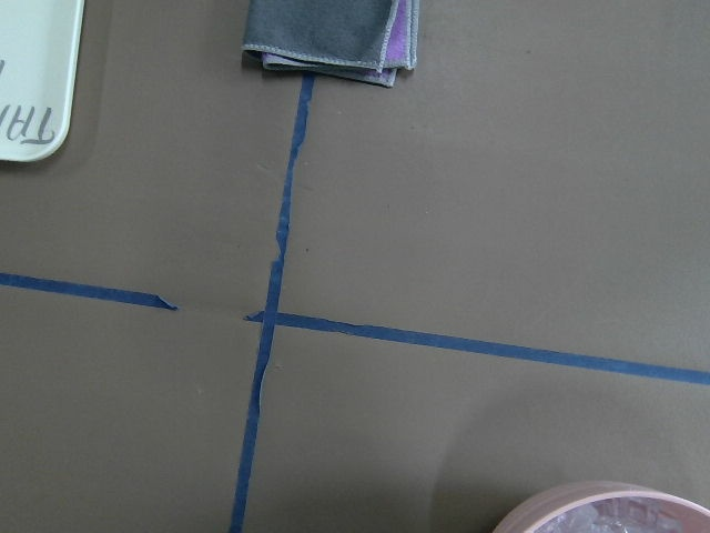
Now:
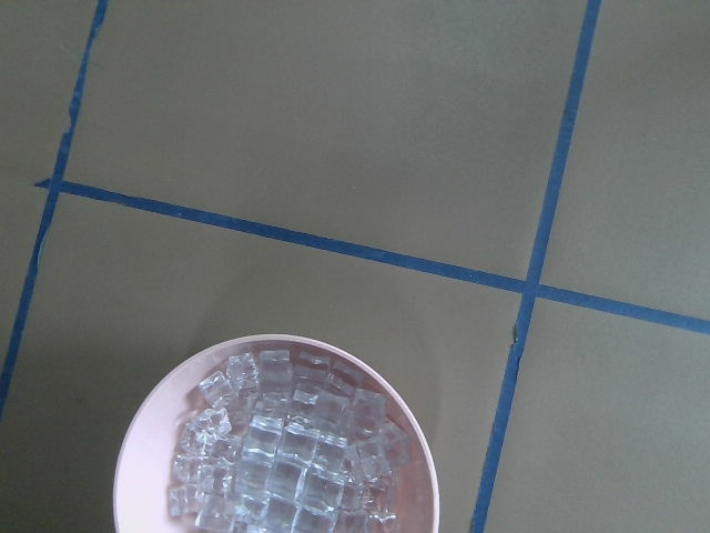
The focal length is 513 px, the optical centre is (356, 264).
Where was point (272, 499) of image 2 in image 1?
out of view
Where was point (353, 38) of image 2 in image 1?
[573, 148]
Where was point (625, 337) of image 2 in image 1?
out of view
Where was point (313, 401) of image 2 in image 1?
out of view
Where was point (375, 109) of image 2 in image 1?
[603, 220]
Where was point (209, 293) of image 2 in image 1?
[451, 420]
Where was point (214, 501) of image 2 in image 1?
out of view
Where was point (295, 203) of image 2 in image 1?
[532, 320]
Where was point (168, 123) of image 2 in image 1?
[388, 245]
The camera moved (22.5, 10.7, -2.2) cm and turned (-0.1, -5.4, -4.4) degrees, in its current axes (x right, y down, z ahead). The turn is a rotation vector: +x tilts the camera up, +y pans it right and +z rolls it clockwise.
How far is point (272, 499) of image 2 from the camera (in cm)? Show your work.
Same point in image 1: out of view, so can't triangulate
Depth ≈ 35.2 cm
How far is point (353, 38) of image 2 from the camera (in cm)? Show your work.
Same point in image 1: (573, 148)
Lens distortion: small
With the camera's turn undone = (573, 148) rotated by (0.1, 5.4, 4.4) degrees = (641, 161)
Disparity in x = 641 − 353 = 288 px
Pixels from centre = 641 − 356 = 285 px
Depth = (focal length × move right − pixels from centre × move ahead) ÷ disparity = (513 × 22.5 − 285 × (-2.2)) ÷ 288 = (11542.5 − (-627)) ÷ 288 = 12169.5 ÷ 288 = 42.3 cm
